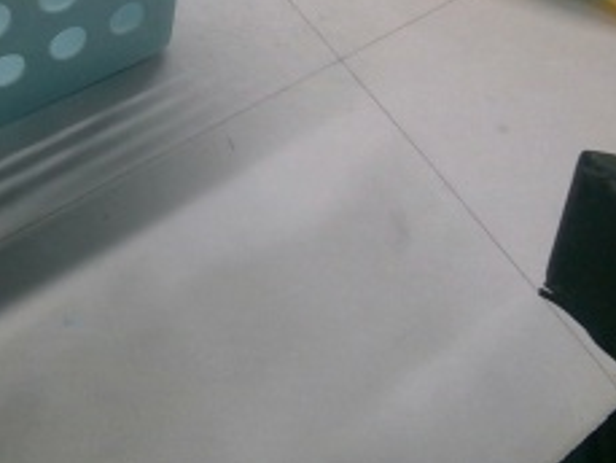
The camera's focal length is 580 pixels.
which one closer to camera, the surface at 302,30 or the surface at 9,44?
the surface at 9,44
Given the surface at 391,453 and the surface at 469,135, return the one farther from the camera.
the surface at 469,135
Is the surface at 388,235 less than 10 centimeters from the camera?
no
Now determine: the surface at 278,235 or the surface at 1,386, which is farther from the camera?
the surface at 278,235
